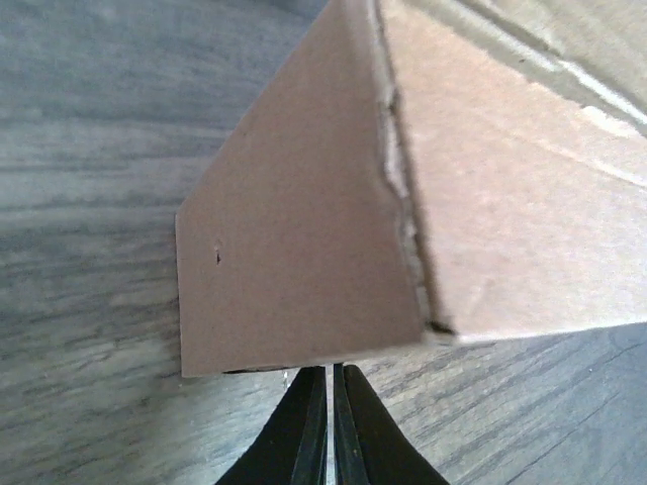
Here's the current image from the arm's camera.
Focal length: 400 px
- What is the Euclidean distance between the surface at [595, 149] and the surface at [604, 88]?
- 0.023 m
- Taking 0.047 m as the threshold, is the surface at [59, 230] beyond it from the camera?
- Yes
- I need the actual distance from the surface at [528, 91] to the surface at [59, 230], not the on-screen one.
- 0.115 m
- I need to know if the surface at [2, 320] is closer than 0.07 m to the camera.
- No
- How far is the surface at [2, 320] away from the surface at [67, 66]?
- 0.075 m
